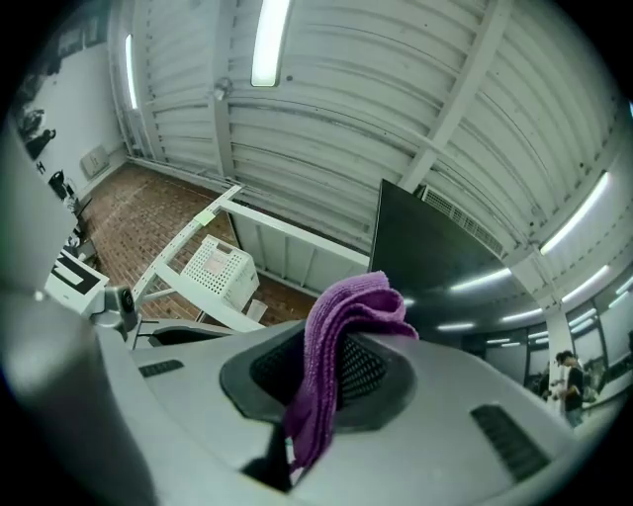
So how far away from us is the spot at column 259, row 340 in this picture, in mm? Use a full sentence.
Looking through the camera, the spot at column 259, row 340 is about 64 millimeters away.
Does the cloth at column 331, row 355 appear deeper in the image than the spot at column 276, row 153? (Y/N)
N
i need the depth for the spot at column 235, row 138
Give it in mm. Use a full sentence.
The distance from the camera to the spot at column 235, row 138 is 1361 millimeters.
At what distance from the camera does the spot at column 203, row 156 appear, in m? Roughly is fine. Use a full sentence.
The estimated depth of the spot at column 203, row 156 from the camera is 1.57 meters.
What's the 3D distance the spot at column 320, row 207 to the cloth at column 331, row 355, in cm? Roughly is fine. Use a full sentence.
The spot at column 320, row 207 and the cloth at column 331, row 355 sit about 179 centimeters from each other.
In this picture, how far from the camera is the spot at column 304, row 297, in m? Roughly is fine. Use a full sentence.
The distance from the camera to the spot at column 304, row 297 is 1.14 meters.
